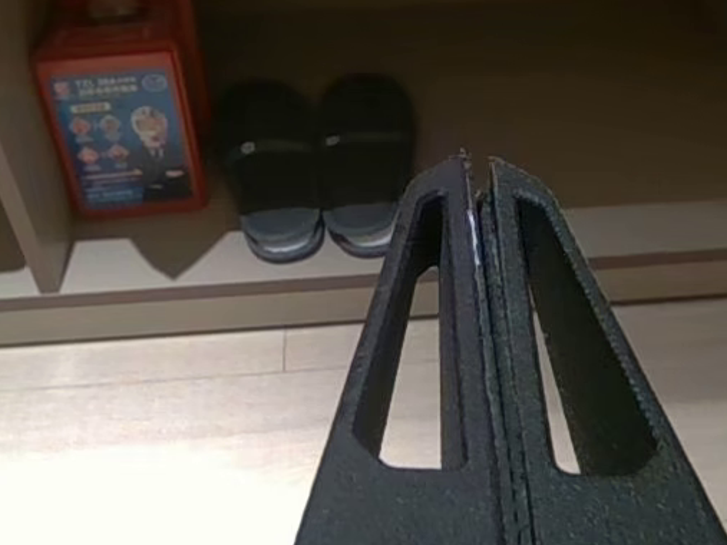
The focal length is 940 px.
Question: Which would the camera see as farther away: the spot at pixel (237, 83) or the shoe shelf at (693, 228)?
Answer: The spot at pixel (237, 83)

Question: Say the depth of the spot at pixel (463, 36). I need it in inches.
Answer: 47.5 inches

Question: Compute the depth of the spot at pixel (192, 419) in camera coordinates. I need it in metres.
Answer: 0.905 metres

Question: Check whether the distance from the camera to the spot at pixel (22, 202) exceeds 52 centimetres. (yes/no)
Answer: Yes

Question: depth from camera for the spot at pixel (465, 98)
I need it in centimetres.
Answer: 111.4 centimetres

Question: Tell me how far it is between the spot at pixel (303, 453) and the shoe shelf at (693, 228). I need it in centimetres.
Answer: 45.3 centimetres

